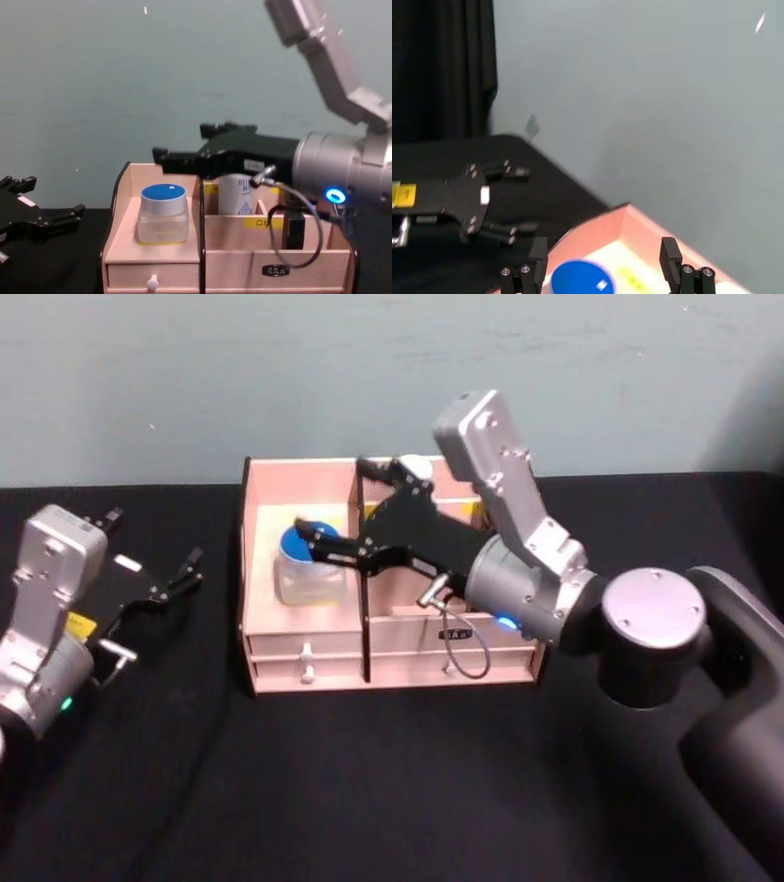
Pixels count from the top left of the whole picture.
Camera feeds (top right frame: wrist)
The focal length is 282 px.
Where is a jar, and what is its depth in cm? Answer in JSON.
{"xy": [582, 284], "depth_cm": 21.8}
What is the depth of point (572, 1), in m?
0.565
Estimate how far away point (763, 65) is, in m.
0.334
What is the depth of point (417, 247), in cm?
39.9
